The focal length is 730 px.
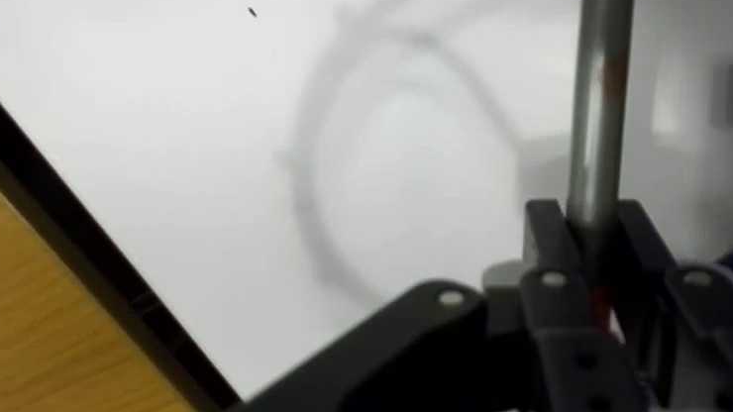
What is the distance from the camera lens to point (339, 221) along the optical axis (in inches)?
10.91

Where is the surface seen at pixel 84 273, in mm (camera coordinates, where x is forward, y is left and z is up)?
(328, 119, -28)

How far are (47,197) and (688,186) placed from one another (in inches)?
10.09

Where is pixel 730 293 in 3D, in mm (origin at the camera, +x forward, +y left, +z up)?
(119, -62, -15)

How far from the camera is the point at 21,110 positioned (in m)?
0.297

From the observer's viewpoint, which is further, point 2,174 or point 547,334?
point 2,174

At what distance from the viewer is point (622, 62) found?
0.149m

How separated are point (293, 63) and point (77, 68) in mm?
86

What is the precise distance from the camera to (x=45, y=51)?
28.1cm

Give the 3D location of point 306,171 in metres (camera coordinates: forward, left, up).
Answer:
(0.271, 0.022, 0.013)

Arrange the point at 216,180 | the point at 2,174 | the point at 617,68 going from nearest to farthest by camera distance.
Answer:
the point at 617,68
the point at 216,180
the point at 2,174

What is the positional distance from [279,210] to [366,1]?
0.090 m

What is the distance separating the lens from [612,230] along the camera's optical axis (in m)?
0.154

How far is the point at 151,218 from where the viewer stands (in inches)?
11.95

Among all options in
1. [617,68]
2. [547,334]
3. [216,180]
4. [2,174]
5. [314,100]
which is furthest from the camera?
[2,174]

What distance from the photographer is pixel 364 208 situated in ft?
0.889

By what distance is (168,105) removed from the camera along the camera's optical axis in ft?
0.906

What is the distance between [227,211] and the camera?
29.1 cm

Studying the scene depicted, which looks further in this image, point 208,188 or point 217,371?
point 217,371

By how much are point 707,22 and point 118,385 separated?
0.952 feet

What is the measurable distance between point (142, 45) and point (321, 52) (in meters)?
0.068

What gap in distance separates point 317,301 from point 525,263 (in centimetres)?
15.6

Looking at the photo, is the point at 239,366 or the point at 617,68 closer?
the point at 617,68
